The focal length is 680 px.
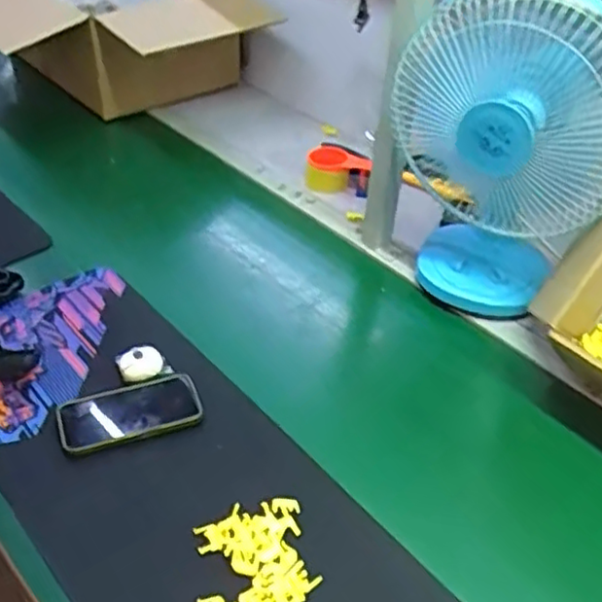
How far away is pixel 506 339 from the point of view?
1.055 m

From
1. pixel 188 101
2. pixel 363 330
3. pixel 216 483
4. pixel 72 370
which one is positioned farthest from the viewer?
pixel 188 101

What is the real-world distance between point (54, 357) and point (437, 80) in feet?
2.086

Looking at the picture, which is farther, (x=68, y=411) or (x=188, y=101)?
(x=188, y=101)

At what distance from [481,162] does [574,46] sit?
183mm

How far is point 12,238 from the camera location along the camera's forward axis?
1.125 metres

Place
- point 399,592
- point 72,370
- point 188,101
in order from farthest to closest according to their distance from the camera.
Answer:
point 188,101
point 72,370
point 399,592

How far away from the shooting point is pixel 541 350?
104.4 centimetres

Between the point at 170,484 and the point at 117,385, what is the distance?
0.168m

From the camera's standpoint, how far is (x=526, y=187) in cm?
93.2

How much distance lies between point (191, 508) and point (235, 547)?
6.8 cm

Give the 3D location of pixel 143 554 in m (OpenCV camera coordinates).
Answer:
(-0.171, 0.275, 0.720)

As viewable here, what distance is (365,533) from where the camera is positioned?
69.9 cm

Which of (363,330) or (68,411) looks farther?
(363,330)

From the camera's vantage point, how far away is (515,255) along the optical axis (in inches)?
40.53

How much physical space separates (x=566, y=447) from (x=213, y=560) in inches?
19.54

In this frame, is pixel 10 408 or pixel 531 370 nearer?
pixel 10 408

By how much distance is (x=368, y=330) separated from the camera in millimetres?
1198

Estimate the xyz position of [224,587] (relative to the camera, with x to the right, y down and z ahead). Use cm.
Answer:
(-7.7, 28.8, 66.4)

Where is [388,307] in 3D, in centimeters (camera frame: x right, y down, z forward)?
(15.3, 1.3, 118.7)

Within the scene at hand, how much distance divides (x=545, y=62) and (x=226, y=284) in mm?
622

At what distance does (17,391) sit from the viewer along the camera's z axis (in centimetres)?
82.8

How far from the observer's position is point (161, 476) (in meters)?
0.771
